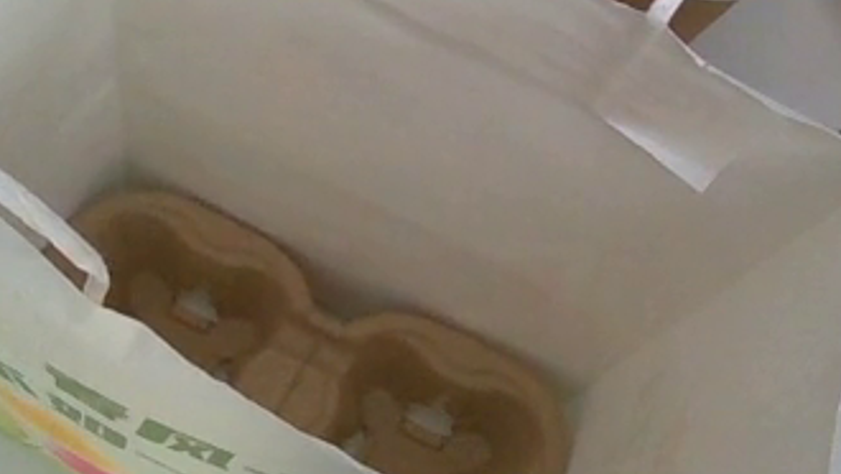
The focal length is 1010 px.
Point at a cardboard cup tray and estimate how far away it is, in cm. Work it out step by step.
Position in the image: (322, 365)
Endpoints: (82, 230), (563, 471)
Apparent span = √((563 − 82)² + (471 − 230)²) = 538 px
Real span ≈ 20.6 cm
Depth = focal length × real span / apparent span = 1010 × 20.6 / 538 = 38.7 cm
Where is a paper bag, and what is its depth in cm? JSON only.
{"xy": [409, 87], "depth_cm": 29.2}
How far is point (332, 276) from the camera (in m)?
0.412
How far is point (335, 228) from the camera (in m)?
0.377
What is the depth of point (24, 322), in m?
0.178
